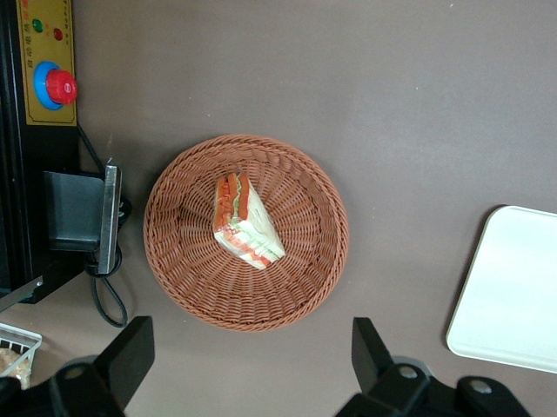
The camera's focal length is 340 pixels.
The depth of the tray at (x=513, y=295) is 549 mm.
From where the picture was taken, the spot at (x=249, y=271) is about 540 mm away.
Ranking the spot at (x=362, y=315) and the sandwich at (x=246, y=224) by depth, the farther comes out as the spot at (x=362, y=315).
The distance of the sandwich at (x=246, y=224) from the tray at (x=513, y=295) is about 465 mm.
